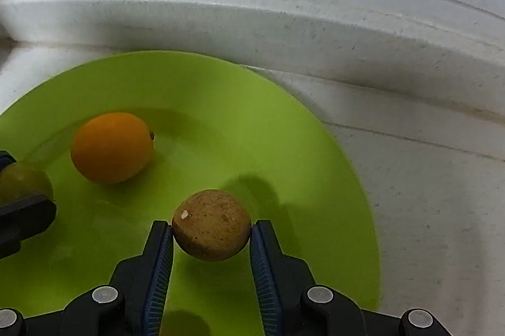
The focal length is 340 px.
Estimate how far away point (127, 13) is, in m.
0.18
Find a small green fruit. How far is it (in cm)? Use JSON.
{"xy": [24, 181], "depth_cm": 13.8}
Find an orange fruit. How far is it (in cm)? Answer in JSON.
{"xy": [112, 148], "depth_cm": 14.3}
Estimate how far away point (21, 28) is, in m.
0.22
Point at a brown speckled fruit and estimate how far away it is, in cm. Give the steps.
Pixel: (212, 226)
Edge pixels: (179, 246), (243, 206)
Span in the image = √((243 − 179)² + (246 − 206)²) = 75 px
Physical span ≈ 2.7 cm
Distance from the camera = focal length × physical span / span in the image = 340 × 2.7 / 75 = 12.2 cm
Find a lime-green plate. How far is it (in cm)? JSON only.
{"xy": [328, 156], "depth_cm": 14.1}
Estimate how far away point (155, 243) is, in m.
0.10
